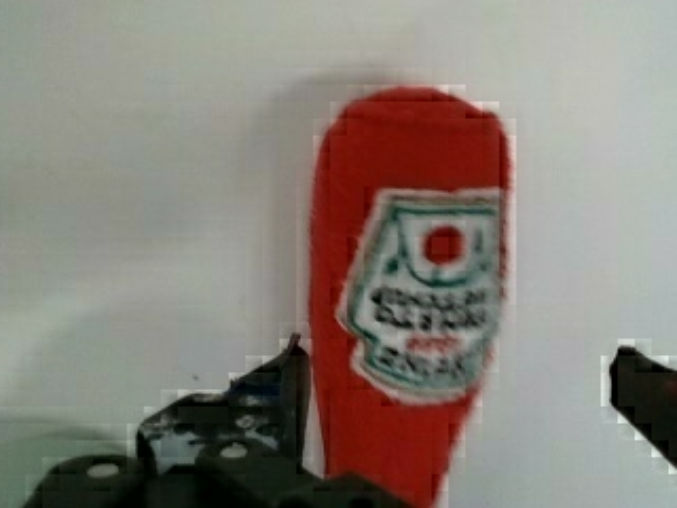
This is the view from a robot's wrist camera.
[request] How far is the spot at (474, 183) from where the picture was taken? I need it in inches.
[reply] around 7.4 in
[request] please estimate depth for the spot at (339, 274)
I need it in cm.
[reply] around 19.1 cm
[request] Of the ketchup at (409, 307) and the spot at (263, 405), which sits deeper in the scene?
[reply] the ketchup at (409, 307)
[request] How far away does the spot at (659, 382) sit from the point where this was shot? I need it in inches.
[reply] around 5.8 in
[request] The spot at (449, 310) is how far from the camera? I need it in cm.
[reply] around 18.8 cm
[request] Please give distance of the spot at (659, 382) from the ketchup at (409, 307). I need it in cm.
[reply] around 6.7 cm
